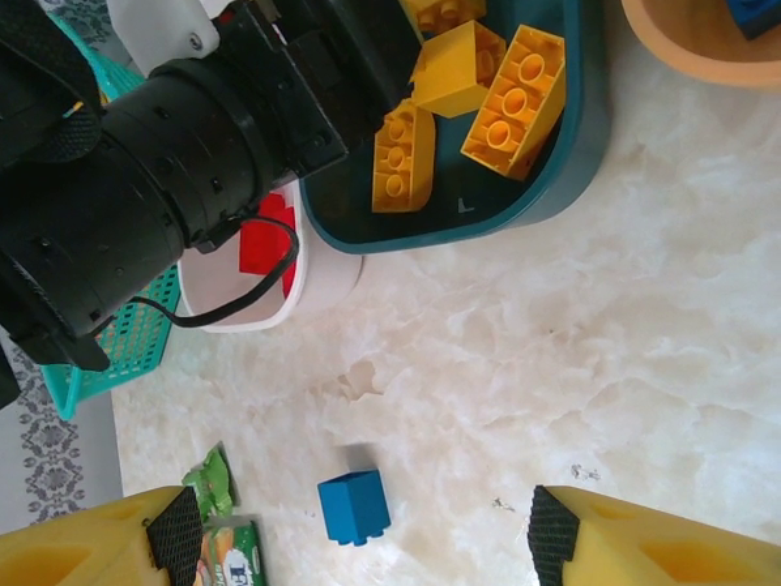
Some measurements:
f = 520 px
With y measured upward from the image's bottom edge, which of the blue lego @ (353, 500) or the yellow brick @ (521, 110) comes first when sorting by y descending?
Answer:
the yellow brick
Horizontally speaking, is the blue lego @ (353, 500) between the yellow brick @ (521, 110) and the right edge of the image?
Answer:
no
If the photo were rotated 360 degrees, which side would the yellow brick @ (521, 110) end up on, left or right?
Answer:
right
